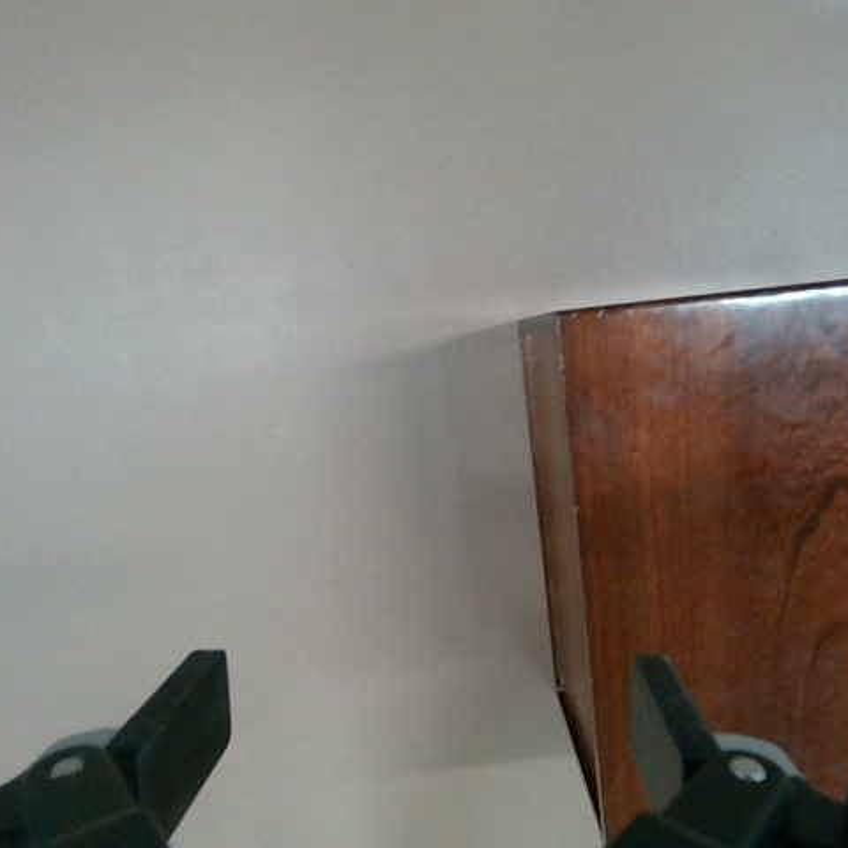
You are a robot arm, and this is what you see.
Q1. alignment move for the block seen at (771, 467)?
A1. 0.184 m to the right, 0.021 m up

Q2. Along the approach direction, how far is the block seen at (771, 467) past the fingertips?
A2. around 0.235 m

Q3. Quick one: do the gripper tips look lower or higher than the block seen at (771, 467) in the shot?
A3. lower

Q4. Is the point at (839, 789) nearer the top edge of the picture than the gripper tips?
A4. no

